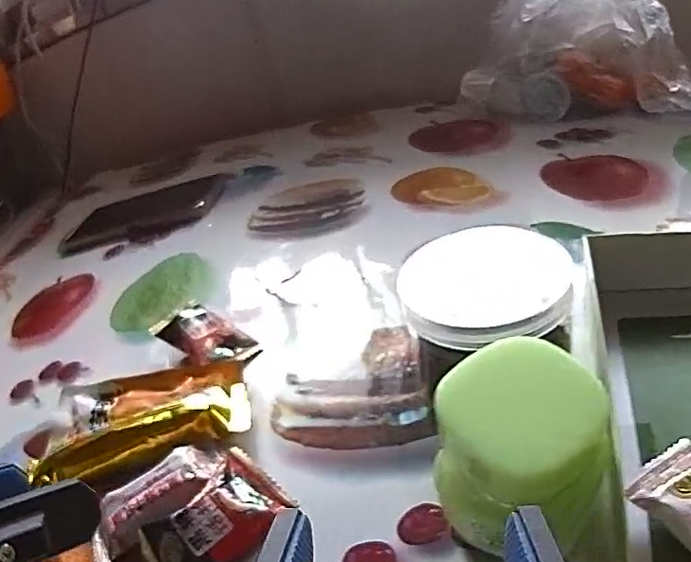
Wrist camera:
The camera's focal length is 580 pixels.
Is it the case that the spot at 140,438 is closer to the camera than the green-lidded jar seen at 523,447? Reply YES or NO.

NO

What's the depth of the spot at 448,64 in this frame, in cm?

61.4

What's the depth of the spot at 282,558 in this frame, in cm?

9.6

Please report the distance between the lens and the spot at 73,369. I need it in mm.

353

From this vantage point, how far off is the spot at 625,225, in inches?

13.1

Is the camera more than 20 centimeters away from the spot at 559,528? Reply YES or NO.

NO

